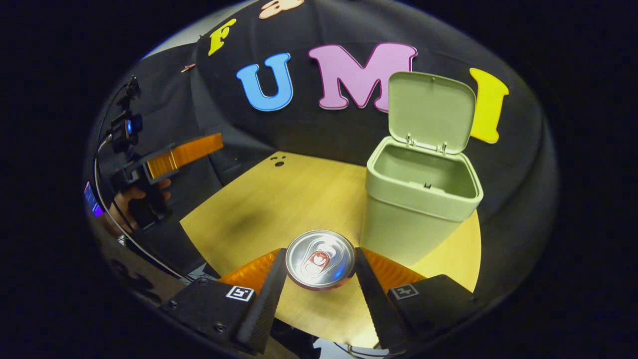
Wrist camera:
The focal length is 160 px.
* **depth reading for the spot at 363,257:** 0.125 metres.
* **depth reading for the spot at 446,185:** 0.320 metres.
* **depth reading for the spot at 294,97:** 0.559 metres.
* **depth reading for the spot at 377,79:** 0.366 metres.
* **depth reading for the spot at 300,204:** 0.567 metres.
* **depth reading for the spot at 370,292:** 0.081 metres.
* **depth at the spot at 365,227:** 0.319 metres.
